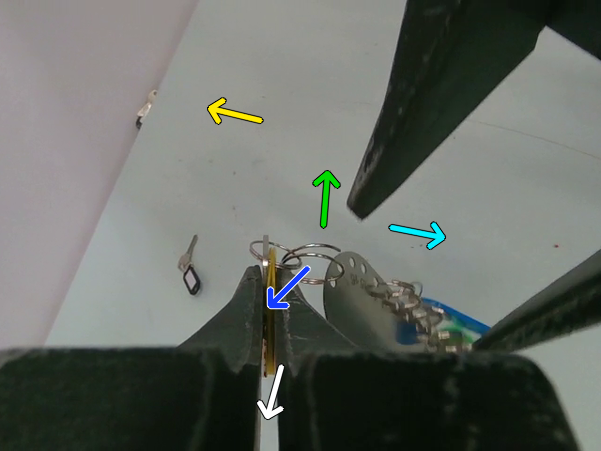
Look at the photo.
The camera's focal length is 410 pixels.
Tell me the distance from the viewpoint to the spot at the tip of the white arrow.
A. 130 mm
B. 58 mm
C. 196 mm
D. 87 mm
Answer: D
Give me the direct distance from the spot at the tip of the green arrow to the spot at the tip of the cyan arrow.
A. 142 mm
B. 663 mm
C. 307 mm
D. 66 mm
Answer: A
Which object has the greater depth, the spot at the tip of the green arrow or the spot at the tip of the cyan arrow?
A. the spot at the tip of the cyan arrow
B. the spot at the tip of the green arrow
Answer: B
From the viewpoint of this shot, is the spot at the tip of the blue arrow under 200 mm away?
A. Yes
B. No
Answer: A
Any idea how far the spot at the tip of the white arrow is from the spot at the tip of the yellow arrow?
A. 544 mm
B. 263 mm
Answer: A
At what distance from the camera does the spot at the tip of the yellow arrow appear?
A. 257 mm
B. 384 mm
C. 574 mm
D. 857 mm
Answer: C
